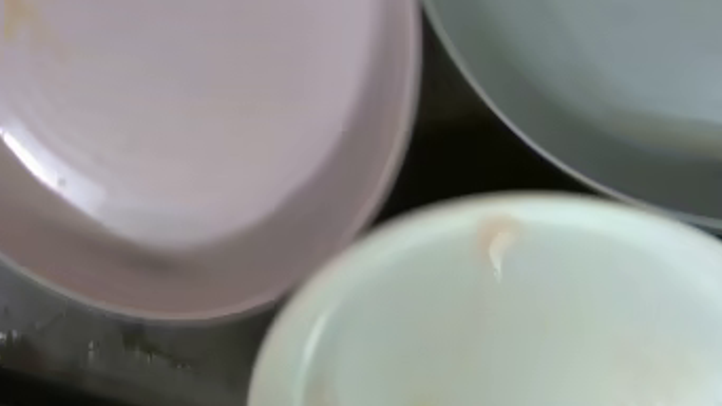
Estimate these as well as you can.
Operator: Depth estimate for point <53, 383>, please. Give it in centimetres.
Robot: 29.2
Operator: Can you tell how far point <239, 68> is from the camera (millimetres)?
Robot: 214
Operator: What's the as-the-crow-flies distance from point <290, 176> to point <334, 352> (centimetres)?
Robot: 6.2
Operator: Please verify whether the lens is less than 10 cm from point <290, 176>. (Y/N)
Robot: N
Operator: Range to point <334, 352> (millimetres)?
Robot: 233
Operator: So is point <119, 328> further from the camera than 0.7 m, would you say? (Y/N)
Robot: N
